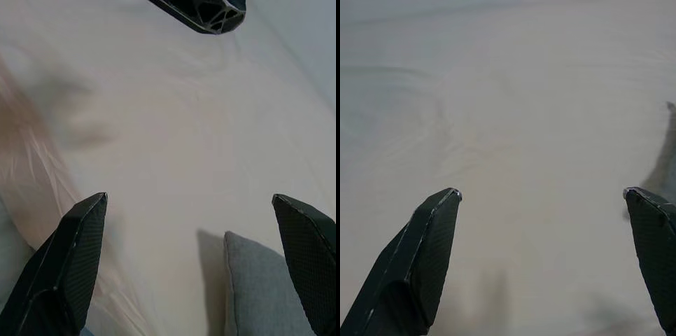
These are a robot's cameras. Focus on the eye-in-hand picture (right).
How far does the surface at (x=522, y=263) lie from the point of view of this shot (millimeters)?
around 340 mm
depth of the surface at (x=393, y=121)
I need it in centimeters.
around 52 cm
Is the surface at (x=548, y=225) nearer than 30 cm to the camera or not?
nope
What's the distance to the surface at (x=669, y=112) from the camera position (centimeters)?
around 48 cm
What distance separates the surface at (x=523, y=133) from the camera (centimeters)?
around 47 cm
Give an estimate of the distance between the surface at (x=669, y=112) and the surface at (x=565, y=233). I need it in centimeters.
around 31 cm
